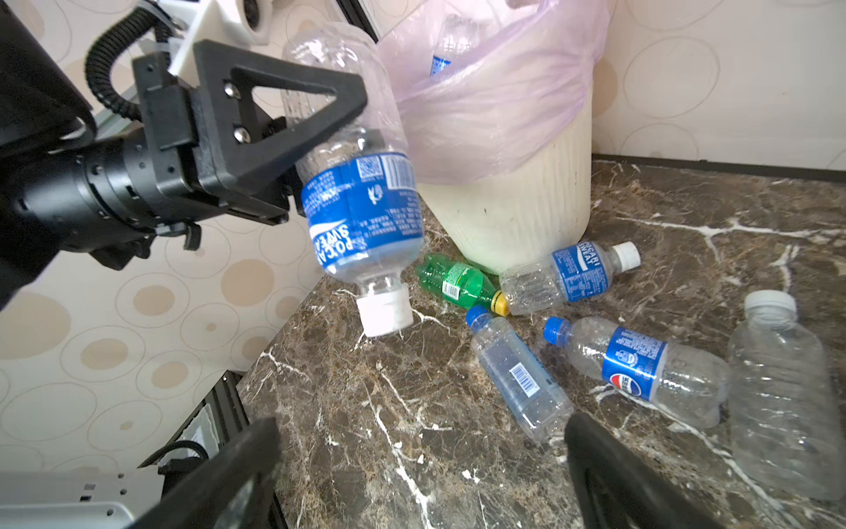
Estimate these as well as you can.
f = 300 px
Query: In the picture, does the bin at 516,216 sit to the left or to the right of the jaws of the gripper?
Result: Right.
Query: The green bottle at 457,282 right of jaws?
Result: Yes.
